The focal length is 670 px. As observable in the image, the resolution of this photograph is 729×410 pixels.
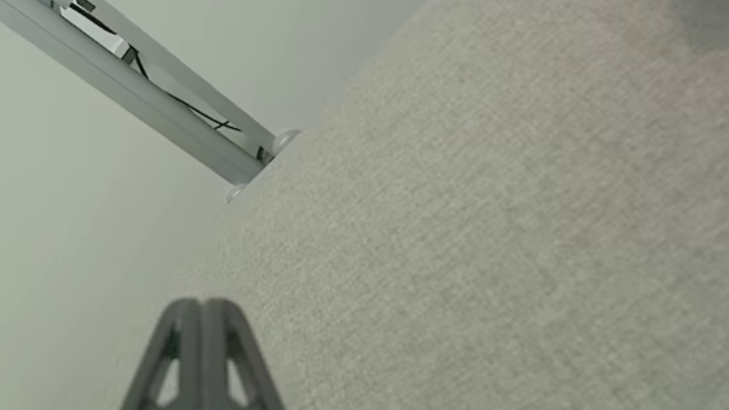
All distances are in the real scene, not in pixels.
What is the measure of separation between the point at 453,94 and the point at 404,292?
0.097 m

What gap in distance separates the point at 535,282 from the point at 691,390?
0.175 ft

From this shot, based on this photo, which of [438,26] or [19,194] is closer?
[438,26]

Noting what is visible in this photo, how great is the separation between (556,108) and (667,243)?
72 mm

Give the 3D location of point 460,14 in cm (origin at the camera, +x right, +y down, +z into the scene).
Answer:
(4.2, -8.8, 34.4)

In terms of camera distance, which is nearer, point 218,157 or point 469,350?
point 469,350

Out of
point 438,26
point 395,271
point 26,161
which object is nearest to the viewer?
point 395,271

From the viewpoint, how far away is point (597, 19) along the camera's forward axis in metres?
0.261

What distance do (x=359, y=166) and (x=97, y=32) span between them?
17.43 inches

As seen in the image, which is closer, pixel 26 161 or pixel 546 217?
pixel 546 217

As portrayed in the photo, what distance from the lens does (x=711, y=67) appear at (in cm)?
21.3

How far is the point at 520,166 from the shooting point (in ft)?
0.785

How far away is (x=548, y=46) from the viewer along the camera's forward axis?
271mm

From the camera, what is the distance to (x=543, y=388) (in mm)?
183

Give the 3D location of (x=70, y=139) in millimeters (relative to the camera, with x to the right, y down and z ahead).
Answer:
(-304, -72, 666)

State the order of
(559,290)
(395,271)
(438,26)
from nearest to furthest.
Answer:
(559,290) < (395,271) < (438,26)

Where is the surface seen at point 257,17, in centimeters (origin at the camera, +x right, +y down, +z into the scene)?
(-10.4, -18.1, 66.6)

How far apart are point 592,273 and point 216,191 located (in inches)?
23.03

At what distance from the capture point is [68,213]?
2.301ft

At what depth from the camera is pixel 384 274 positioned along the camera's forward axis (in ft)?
0.833

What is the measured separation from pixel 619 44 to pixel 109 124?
0.548 meters

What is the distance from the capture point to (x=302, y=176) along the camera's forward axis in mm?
361

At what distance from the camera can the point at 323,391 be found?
0.237 m
